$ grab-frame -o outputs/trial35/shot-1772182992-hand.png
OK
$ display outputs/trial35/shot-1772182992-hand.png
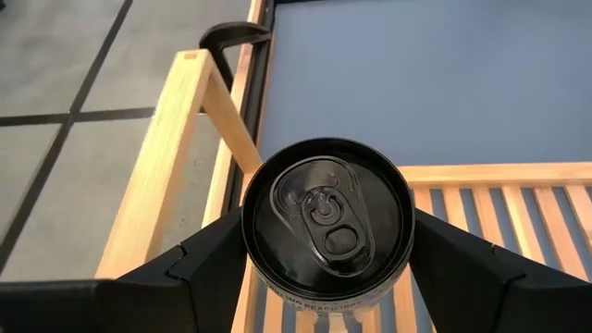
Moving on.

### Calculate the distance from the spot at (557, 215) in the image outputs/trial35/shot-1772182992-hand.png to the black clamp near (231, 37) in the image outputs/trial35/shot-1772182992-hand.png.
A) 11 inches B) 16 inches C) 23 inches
B)

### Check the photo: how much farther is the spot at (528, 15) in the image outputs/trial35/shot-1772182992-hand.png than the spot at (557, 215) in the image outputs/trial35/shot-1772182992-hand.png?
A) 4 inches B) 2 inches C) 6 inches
C)

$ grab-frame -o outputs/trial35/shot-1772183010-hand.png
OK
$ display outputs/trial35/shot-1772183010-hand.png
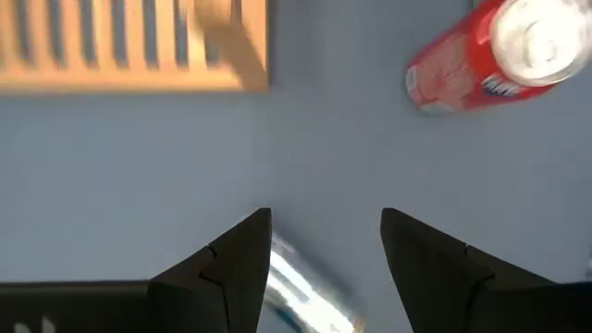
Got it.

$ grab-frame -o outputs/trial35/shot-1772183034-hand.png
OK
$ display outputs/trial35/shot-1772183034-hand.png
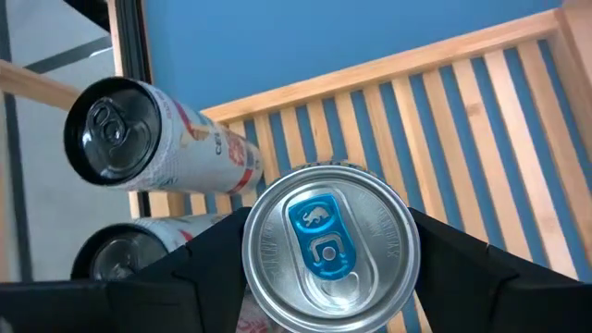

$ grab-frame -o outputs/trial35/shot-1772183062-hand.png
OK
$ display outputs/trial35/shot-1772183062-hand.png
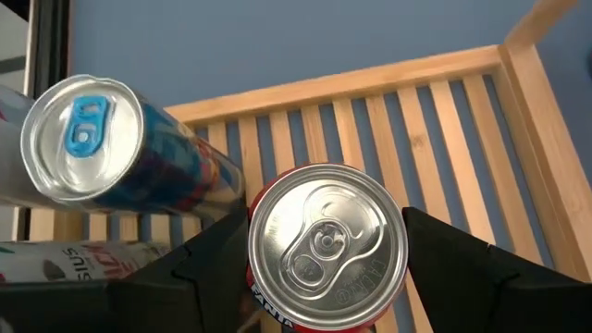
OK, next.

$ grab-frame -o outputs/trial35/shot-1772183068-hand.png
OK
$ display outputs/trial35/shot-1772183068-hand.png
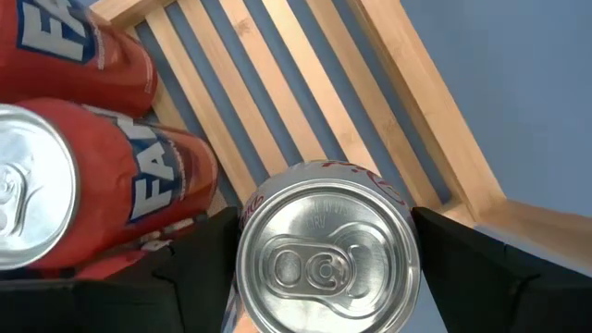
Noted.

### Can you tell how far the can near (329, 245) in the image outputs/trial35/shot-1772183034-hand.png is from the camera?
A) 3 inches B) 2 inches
A)

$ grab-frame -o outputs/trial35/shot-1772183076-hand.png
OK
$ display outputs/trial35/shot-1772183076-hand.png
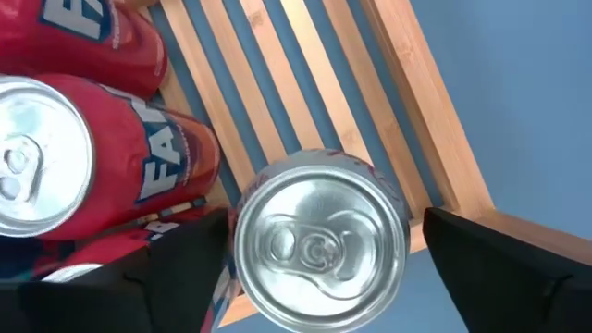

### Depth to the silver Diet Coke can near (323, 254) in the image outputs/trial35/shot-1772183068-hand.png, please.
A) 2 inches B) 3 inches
B)

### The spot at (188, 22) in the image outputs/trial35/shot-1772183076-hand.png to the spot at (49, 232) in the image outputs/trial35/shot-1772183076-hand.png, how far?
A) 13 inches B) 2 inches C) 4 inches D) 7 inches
D)

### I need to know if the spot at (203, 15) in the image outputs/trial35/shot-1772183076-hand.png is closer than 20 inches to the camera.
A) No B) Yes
B)

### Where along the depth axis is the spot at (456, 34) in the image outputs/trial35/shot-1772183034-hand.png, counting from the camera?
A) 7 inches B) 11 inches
B)

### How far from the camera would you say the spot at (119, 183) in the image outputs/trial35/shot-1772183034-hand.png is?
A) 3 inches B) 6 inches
B)

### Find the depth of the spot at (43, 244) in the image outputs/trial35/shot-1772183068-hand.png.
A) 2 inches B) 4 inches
B)

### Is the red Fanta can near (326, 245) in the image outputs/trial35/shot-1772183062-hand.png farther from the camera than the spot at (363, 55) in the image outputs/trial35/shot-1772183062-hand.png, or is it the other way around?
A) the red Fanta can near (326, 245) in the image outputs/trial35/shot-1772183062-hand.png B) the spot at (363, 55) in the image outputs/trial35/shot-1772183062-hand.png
B)

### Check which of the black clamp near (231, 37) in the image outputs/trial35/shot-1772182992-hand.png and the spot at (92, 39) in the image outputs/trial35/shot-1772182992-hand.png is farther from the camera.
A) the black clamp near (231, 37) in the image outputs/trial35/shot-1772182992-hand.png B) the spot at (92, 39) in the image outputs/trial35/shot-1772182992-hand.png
B)

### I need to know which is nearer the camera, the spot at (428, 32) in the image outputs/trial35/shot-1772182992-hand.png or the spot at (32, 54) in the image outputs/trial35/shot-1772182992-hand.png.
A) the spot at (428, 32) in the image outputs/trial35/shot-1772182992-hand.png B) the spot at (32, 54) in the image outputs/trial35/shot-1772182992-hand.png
A)

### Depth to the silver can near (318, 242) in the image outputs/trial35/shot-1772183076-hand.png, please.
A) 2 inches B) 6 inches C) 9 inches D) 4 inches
D)

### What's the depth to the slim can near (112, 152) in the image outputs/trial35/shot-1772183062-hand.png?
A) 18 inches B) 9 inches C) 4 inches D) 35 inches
C)

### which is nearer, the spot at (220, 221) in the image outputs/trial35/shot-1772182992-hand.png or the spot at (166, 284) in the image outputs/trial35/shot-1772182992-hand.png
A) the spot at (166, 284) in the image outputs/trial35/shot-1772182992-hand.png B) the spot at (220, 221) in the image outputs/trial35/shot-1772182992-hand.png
A)

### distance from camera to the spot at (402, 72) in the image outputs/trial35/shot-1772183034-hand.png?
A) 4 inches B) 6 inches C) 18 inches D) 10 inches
D)

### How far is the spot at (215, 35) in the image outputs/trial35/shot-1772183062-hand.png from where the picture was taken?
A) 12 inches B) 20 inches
A)

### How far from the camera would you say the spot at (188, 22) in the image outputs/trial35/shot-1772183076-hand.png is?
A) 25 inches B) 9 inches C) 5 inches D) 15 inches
B)

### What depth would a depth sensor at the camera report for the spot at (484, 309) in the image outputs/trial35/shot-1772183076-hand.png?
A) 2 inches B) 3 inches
B)

